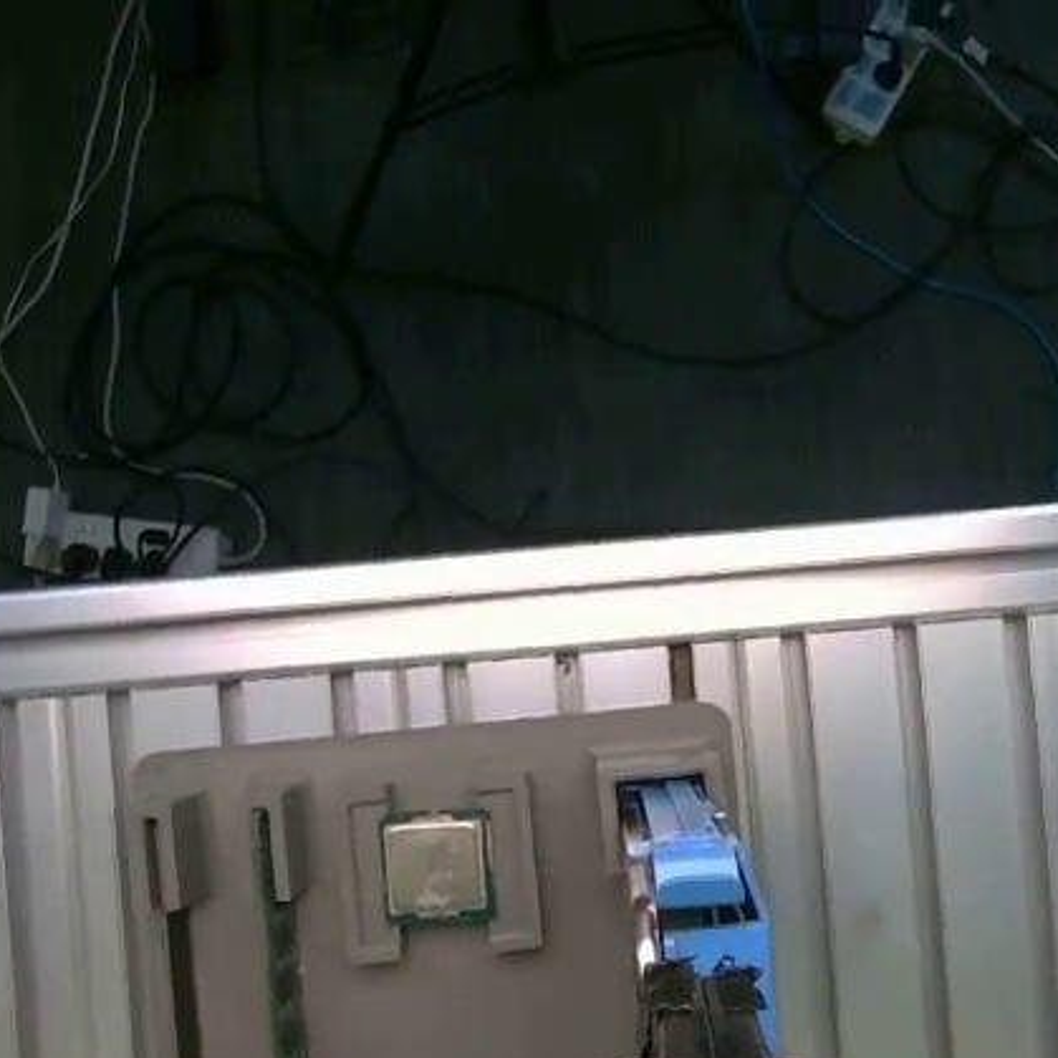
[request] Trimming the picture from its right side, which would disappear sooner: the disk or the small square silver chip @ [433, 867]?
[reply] the disk
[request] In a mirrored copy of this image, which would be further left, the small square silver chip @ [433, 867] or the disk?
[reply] the disk
